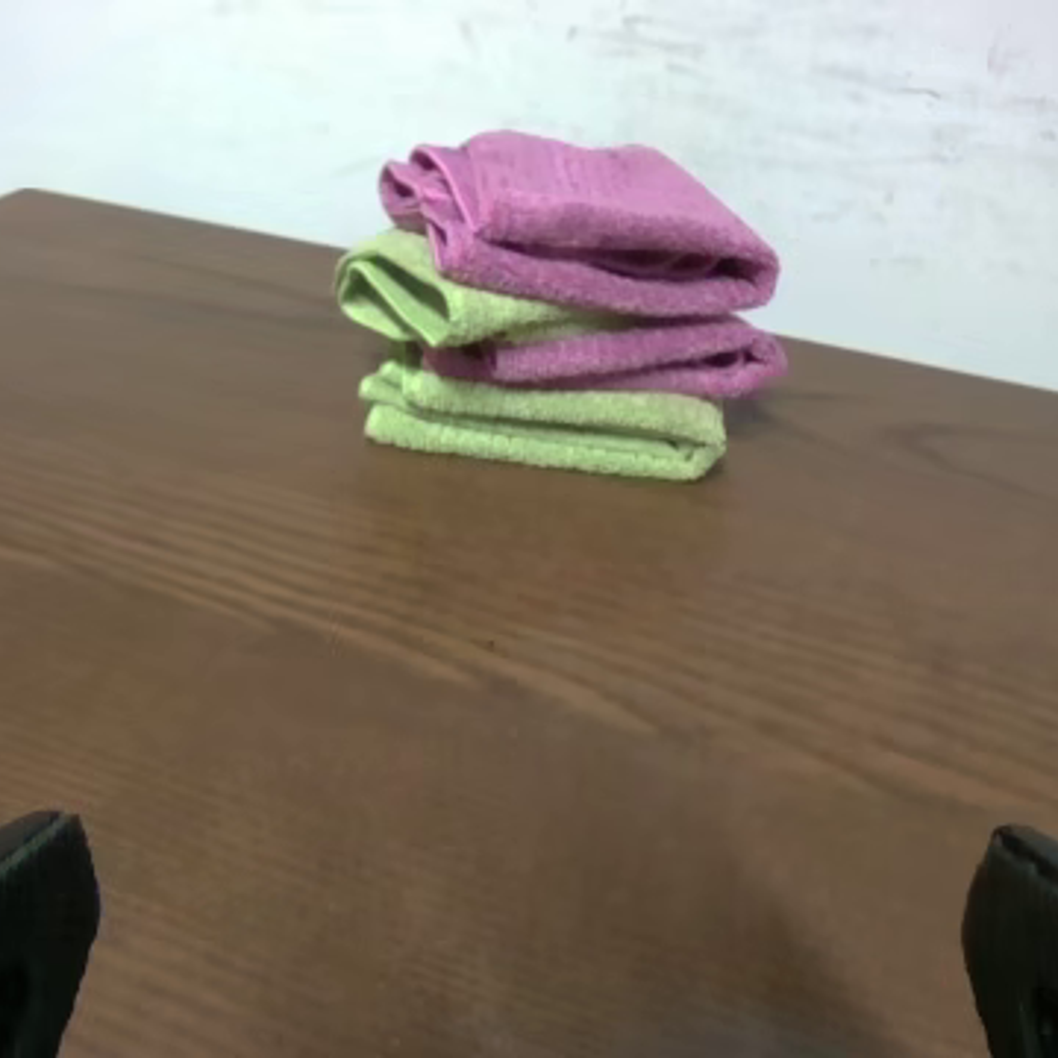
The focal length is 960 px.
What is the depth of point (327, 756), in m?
0.292
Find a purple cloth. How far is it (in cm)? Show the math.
Pixel: (571, 224)
Endpoints: (384, 194), (771, 249)
Apparent size = sqrt((771 - 384)^2 + (249 - 194)^2) = 391 px
True size: about 16.4 cm
Depth = focal length * true size / apparent size = 960 * 16.4 / 391 = 40.3 cm
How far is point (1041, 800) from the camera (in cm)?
30.2
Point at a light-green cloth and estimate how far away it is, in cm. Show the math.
Pixel: (639, 436)
Endpoints: (362, 399), (723, 445)
Apparent size = sqrt((723 - 362)^2 + (445 - 399)^2) = 364 px
True size: about 16.2 cm
Depth = focal length * true size / apparent size = 960 * 16.2 / 364 = 42.7 cm
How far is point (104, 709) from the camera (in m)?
0.299
